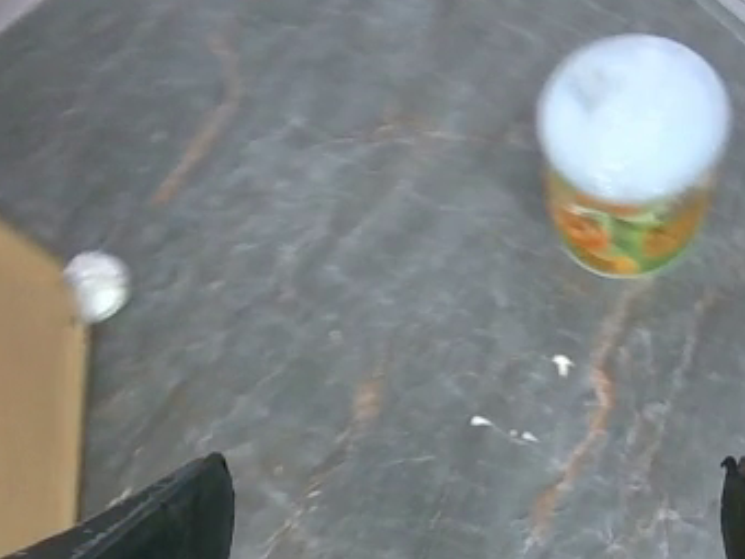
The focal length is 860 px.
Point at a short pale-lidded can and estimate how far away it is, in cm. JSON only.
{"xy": [632, 108], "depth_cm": 34.3}
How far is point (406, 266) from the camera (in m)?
0.434
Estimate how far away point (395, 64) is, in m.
0.468
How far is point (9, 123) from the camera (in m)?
0.491
